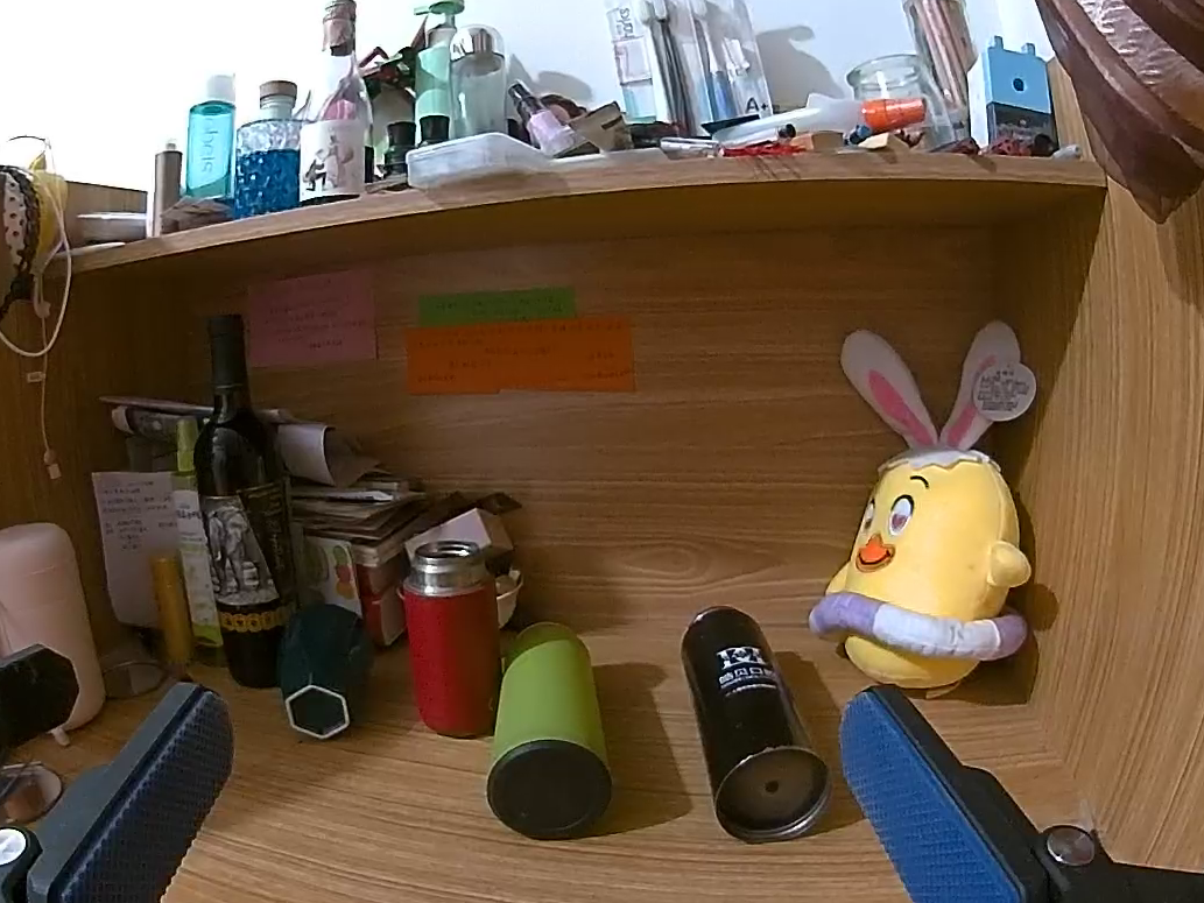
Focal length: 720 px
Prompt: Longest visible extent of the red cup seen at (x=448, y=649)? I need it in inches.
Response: Maybe 5.3 in.

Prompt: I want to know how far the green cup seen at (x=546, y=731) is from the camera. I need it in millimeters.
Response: The camera is 361 mm from the green cup seen at (x=546, y=731).

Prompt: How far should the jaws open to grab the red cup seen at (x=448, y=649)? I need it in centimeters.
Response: Just about 5.9 cm.

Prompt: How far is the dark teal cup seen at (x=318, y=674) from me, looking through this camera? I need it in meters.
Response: Around 0.459 m.

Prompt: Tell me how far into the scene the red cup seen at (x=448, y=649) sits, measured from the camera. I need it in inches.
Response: About 17.9 in from the camera.

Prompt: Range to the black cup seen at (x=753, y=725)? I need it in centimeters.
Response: The camera is 35.4 cm from the black cup seen at (x=753, y=725).

